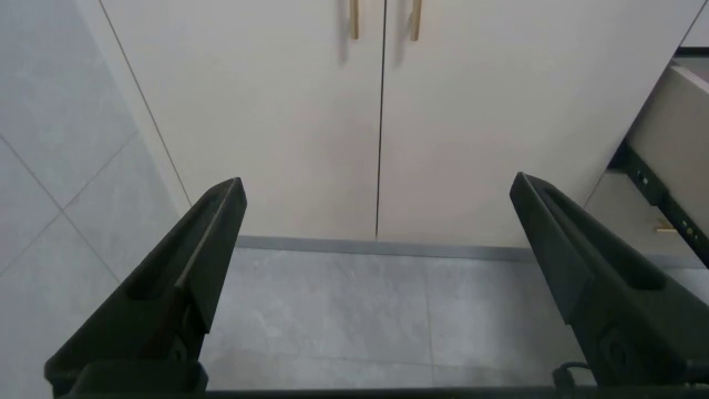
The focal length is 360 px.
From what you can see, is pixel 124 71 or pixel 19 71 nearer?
pixel 19 71

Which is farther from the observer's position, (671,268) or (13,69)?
(671,268)

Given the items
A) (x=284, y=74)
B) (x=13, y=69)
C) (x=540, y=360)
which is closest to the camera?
(x=13, y=69)

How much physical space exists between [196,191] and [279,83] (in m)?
0.317

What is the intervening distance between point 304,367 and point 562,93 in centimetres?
67.0

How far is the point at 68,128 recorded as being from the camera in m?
0.486

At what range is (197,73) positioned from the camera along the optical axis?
21.79 inches

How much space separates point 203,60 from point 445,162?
428 mm

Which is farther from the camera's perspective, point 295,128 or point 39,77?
point 295,128

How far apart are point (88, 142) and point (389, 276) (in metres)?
0.653

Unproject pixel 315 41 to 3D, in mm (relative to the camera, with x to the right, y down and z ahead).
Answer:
(-53, -228, 508)

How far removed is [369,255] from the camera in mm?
926

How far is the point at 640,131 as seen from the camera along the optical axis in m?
0.553

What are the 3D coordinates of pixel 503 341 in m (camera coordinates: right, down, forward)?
(0.317, 0.293, 0.746)

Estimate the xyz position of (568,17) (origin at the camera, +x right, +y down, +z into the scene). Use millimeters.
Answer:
(281, -240, 460)

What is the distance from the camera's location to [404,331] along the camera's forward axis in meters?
0.768

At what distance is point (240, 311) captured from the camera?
81.0cm

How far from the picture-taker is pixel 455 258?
2.980ft

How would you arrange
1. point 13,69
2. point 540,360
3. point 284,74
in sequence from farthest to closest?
point 540,360, point 284,74, point 13,69

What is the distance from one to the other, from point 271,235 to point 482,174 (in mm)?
468

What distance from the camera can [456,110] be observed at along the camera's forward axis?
1.857ft

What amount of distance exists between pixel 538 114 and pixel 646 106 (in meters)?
0.161

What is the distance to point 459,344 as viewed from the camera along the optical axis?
0.745 metres
